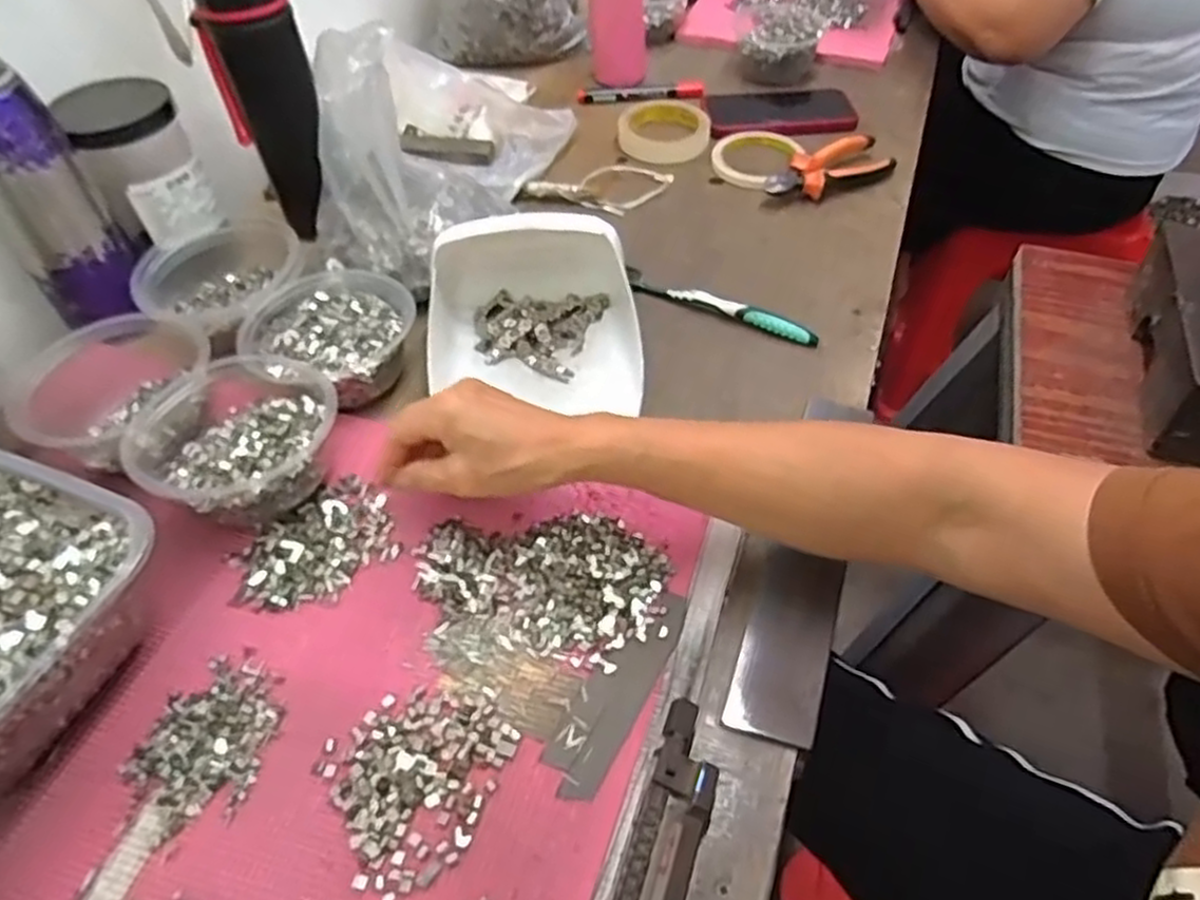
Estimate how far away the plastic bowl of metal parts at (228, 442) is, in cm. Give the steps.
Opposite edges: (119, 442), (327, 441)
Physical size ≈ 13.4 cm
Apparent size = √((327 - 119)² + (442 - 441)²) = 208 px
Focal length ≈ 780 px
Distance = focal length × physical size / apparent size = 780 × 13.4 / 208 = 50.2 cm
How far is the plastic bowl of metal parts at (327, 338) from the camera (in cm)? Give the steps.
Opposite edges: (256, 308), (394, 386)
Physical size ≈ 11.8 cm
Apparent size = √((394 - 256)² + (386 - 308)²) = 159 px
Distance = focal length × physical size / apparent size = 780 × 11.8 / 159 = 57.9 cm
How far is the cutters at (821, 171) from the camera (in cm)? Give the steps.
Opposite edges: (764, 193), (872, 150)
Physical size ≈ 11.5 cm
Apparent size = √((872 - 764)² + (193 - 150)²) = 116 px
Distance = focal length × physical size / apparent size = 780 × 11.5 / 116 = 77.3 cm
